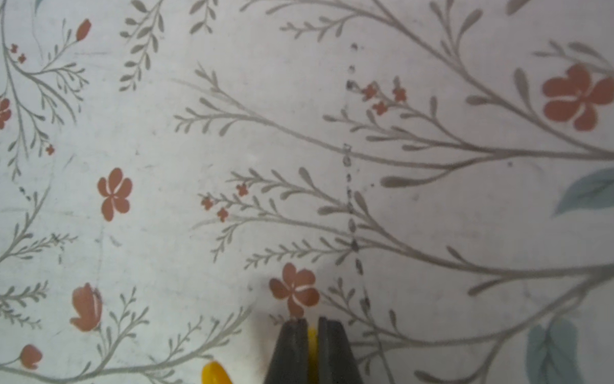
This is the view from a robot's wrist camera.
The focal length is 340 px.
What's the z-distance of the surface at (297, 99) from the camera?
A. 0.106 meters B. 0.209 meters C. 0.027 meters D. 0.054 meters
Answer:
A
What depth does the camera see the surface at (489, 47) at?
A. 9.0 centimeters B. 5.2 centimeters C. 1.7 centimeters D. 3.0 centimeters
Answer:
A
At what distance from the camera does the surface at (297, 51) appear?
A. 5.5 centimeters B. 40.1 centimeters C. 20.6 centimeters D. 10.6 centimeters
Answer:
D
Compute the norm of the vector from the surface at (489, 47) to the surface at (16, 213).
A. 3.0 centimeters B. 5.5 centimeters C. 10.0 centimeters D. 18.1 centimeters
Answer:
D
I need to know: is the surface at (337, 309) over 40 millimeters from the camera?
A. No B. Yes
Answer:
B
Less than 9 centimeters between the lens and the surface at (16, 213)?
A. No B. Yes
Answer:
A
